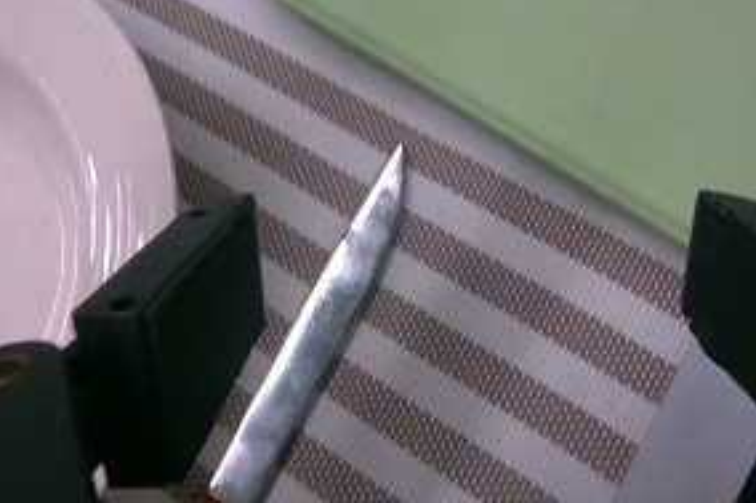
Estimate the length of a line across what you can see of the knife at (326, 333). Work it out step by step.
Actual size ≈ 1.7 cm
Endpoints: (295, 317), (347, 344)
Apparent size = √((347 − 295)² + (344 − 317)²) = 59 px
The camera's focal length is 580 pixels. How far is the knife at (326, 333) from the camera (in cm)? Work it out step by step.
Depth = focal length × actual size / apparent size = 580 × 1.7 / 59 = 16.7 cm
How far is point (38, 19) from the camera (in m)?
0.182
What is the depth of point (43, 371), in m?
0.060
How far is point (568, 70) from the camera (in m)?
0.188
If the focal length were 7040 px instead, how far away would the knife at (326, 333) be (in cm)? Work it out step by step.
Depth = focal length × actual size / apparent size = 7040 × 1.7 / 59 = 202.8 cm
